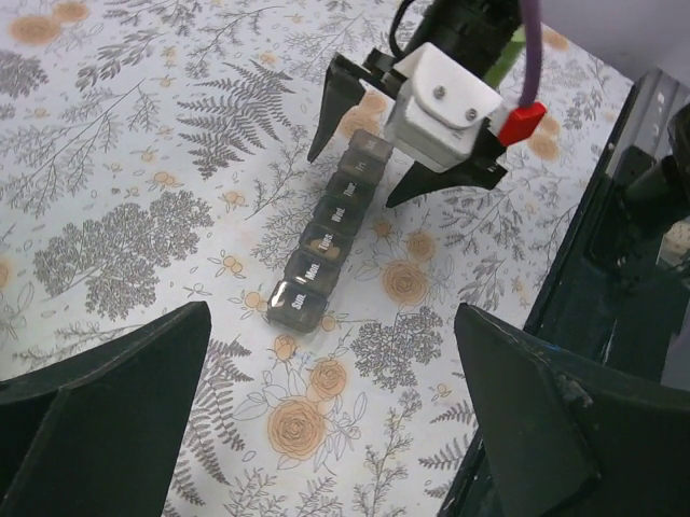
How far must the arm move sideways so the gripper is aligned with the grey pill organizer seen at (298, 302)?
Left by 1.1 inches
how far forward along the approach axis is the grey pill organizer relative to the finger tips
Approx. 3.6 inches
